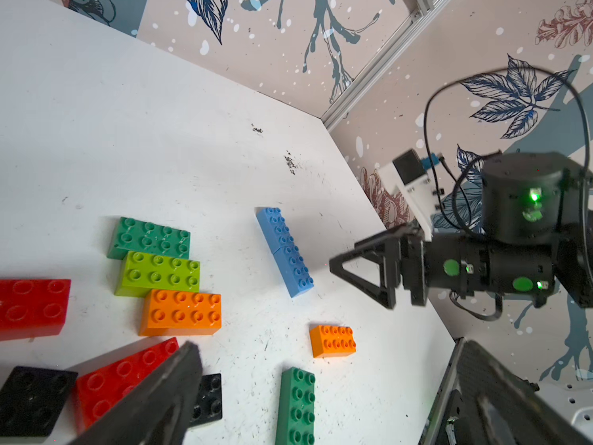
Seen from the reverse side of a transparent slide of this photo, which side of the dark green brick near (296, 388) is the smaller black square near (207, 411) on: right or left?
Right

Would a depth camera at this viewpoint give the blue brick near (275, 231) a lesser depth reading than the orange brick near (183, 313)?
No

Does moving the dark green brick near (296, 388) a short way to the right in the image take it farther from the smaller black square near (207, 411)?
Yes

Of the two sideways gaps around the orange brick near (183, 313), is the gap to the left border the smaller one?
Yes

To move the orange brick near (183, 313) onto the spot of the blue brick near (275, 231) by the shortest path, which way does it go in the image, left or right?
Right

